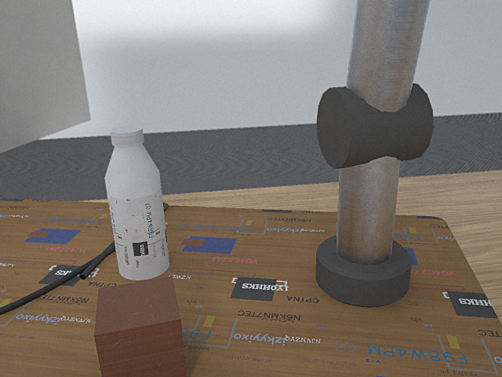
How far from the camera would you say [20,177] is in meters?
3.56

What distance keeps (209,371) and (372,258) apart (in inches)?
6.76

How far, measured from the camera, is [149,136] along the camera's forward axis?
4711 mm

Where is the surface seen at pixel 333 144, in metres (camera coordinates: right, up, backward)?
(0.070, 0.037, -0.376)

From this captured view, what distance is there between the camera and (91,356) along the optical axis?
35.4cm

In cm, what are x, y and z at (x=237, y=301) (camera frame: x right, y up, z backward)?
(-1.3, -10.5, -41.7)

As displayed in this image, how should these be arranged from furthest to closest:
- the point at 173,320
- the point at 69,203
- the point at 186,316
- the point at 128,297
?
the point at 69,203 > the point at 186,316 > the point at 128,297 > the point at 173,320

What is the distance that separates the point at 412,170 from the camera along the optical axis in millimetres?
3458

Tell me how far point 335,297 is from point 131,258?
20.2 centimetres

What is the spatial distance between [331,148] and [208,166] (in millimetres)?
3351

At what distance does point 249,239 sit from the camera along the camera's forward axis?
0.53m

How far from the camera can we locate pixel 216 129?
4885 mm

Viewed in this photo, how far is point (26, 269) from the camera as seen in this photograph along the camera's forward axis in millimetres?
484

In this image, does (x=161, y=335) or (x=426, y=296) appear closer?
(x=161, y=335)

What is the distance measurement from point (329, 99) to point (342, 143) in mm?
41

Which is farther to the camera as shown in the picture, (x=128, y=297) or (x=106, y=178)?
(x=106, y=178)

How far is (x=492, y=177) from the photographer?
708 mm
